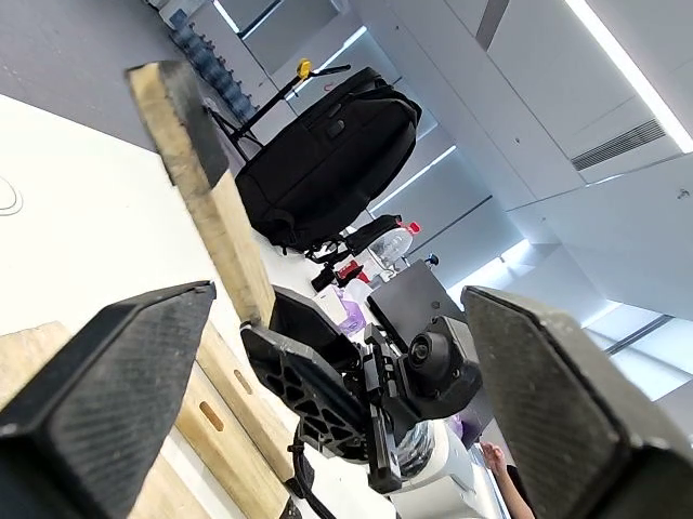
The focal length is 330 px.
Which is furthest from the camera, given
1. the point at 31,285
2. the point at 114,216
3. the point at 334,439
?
the point at 114,216

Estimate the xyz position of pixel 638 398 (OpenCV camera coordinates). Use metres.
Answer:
(0.042, 0.018, 0.048)

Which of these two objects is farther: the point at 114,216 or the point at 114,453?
the point at 114,216

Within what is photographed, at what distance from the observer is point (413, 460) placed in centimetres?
24.2

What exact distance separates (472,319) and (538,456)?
3.7 centimetres

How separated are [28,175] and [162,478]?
12.04 inches

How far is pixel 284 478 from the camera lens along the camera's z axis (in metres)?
0.34

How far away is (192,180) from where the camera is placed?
0.10 meters

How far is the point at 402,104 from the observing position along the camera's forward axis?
0.78m

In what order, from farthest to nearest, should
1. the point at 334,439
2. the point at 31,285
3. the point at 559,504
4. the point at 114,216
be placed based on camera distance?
the point at 114,216 > the point at 31,285 > the point at 334,439 > the point at 559,504

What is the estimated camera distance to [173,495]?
21.5 centimetres

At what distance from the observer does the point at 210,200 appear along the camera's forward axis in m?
0.11

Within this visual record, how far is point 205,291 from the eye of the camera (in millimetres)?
93

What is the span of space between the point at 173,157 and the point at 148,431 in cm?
7.5

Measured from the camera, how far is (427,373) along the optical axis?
0.663 ft

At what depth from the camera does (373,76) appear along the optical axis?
2.607ft

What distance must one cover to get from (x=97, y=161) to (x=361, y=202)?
55.9 centimetres

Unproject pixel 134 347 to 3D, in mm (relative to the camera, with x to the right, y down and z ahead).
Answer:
(-41, 13, 62)

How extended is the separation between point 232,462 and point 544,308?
0.29m

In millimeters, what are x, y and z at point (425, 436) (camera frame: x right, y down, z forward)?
(56, 117, 241)

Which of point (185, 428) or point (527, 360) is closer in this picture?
point (527, 360)

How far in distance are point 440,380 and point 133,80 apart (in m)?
0.20
